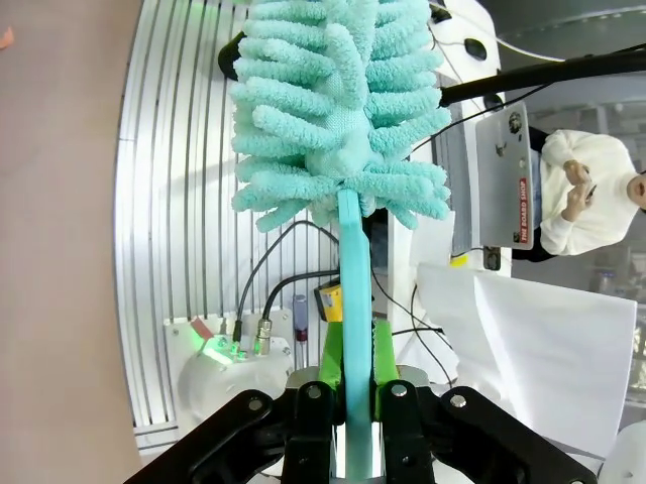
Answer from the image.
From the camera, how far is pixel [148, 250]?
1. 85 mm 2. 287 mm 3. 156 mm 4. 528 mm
4
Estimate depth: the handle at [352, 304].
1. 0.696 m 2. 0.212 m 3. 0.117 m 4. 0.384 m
3
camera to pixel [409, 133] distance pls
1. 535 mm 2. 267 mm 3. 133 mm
3
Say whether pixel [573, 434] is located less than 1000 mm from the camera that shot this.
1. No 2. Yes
2
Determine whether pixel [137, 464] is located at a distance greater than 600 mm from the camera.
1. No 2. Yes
1
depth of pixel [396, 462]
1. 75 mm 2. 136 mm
1
